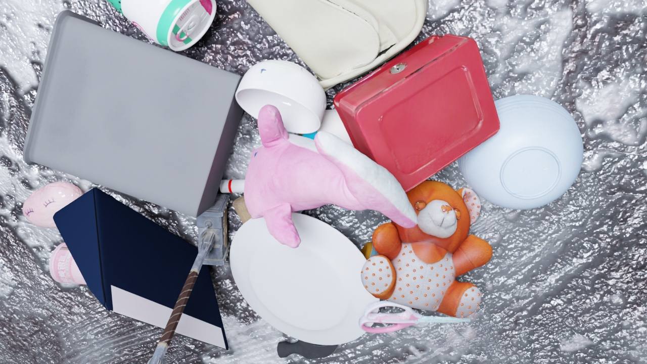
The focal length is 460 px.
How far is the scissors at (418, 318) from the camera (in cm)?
66.2
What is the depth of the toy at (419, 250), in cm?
60.5
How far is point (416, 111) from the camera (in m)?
0.487
